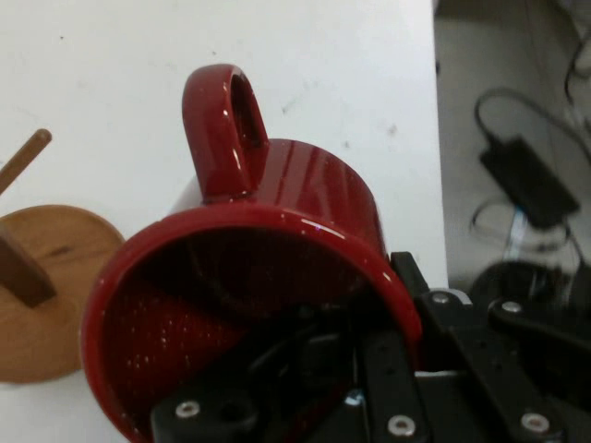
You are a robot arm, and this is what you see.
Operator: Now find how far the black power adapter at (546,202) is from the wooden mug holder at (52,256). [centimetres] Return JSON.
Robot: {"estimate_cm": 95.8}
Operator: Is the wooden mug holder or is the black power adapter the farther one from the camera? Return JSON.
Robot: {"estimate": "black power adapter"}
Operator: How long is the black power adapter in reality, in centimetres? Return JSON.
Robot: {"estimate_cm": 20.6}
